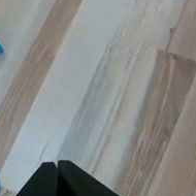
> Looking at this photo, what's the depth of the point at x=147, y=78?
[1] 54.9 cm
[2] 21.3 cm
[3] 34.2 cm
[3] 34.2 cm
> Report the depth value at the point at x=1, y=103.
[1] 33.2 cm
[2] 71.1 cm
[1] 33.2 cm
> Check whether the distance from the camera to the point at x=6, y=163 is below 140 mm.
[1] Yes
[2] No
[2] No
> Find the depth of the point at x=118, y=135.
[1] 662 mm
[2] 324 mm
[2] 324 mm
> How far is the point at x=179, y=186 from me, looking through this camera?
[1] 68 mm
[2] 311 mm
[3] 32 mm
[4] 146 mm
[2] 311 mm
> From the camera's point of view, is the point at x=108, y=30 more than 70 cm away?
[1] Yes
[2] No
[2] No
